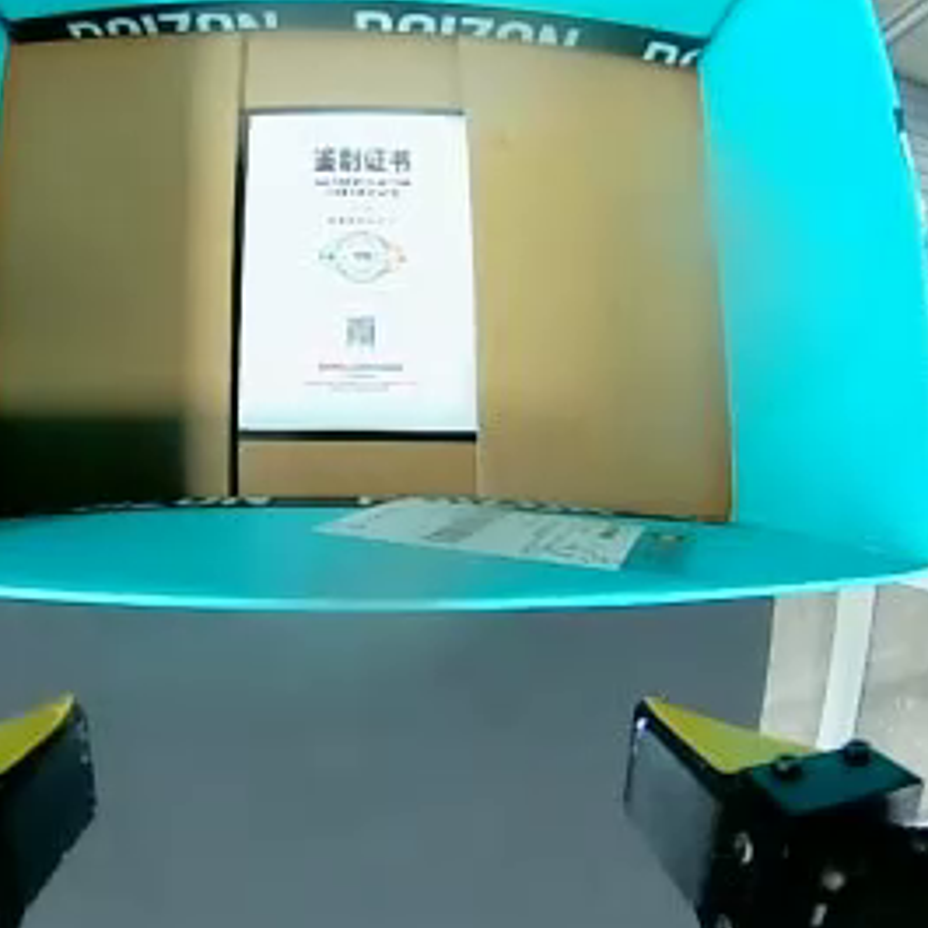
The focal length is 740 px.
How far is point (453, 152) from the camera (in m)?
0.34
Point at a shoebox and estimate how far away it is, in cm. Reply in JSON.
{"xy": [176, 351], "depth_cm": 34.6}
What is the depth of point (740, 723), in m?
0.36
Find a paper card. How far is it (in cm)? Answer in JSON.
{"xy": [355, 292], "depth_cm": 34.7}
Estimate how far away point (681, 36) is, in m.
0.32
